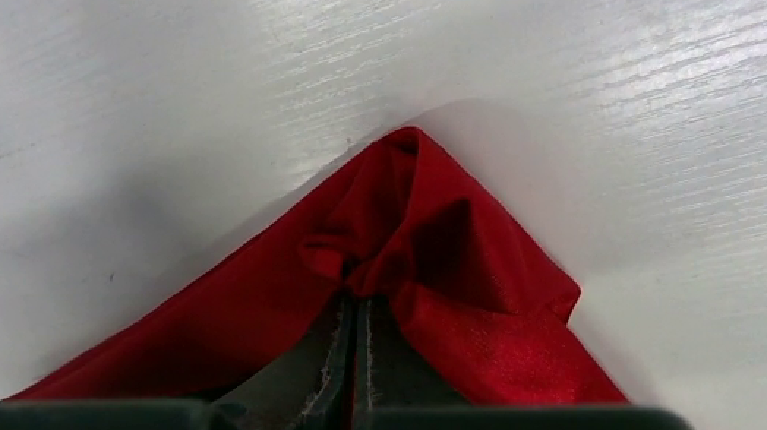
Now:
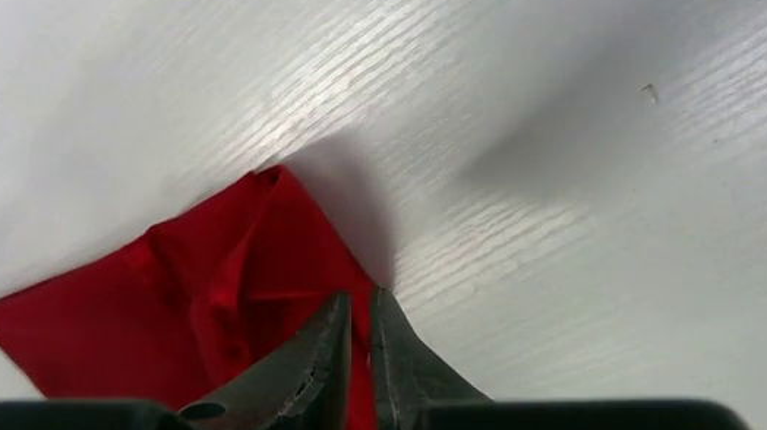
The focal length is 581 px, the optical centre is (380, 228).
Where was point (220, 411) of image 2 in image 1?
on the gripper
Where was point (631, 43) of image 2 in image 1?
out of view
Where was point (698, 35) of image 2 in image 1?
out of view
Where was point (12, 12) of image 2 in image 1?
out of view
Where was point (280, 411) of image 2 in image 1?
on the gripper
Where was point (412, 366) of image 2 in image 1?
on the gripper
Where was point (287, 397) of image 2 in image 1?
on the gripper
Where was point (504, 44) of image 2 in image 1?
out of view
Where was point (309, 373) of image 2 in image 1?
on the gripper
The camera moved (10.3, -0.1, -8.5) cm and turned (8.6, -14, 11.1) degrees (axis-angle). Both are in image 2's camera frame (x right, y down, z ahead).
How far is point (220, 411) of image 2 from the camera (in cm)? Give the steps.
In image 1: it moves with the camera, so can't triangulate
Depth ≈ 7.3 cm
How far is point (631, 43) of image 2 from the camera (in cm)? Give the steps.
In image 1: out of view, so can't triangulate
Depth ≈ 15.0 cm
